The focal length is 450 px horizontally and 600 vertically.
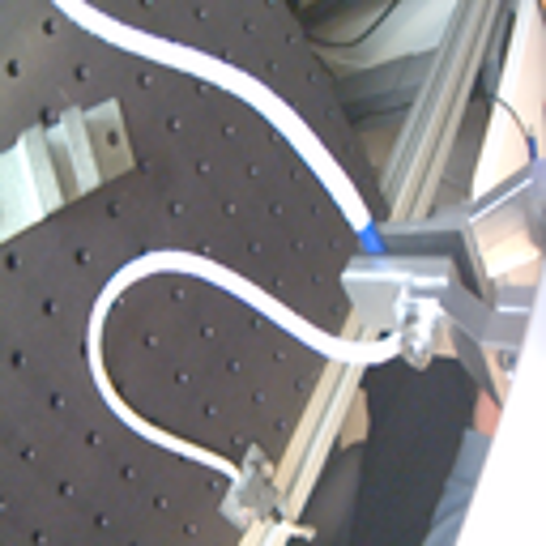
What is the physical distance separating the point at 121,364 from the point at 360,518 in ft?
1.022

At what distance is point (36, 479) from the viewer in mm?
221

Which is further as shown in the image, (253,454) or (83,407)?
(253,454)

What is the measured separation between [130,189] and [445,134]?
0.346 meters

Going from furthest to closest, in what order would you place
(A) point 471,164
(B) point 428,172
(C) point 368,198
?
1. (A) point 471,164
2. (B) point 428,172
3. (C) point 368,198

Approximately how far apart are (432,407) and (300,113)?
0.285m

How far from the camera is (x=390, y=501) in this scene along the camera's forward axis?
0.434 meters

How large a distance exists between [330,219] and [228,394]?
0.423 feet

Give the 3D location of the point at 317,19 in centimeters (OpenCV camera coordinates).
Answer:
(12.9, -52.7, 116.1)

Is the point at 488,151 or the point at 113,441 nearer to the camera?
the point at 113,441

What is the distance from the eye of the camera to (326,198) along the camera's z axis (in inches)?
13.37

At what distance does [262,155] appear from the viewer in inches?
11.92

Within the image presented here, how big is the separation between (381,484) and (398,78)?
0.559 meters

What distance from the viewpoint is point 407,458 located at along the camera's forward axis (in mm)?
444

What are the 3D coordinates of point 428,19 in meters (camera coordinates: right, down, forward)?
(0.385, -0.470, 0.998)

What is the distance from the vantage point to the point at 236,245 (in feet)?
0.952

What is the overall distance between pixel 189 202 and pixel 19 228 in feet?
0.332

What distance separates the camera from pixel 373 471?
45.7 centimetres

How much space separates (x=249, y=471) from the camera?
11.66 inches

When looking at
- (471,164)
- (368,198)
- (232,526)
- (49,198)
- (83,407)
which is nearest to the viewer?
(49,198)

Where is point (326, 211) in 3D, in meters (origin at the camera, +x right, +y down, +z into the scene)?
(0.042, -0.037, 0.339)

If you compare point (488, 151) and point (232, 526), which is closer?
point (232, 526)

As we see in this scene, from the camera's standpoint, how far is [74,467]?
9.24 inches
